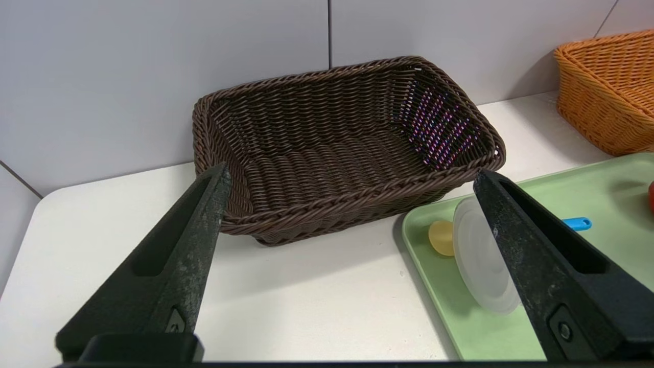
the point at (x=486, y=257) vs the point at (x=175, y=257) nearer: the point at (x=175, y=257)
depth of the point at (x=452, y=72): 47 centimeters
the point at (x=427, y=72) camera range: 41 centimeters
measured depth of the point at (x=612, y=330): 6 centimeters
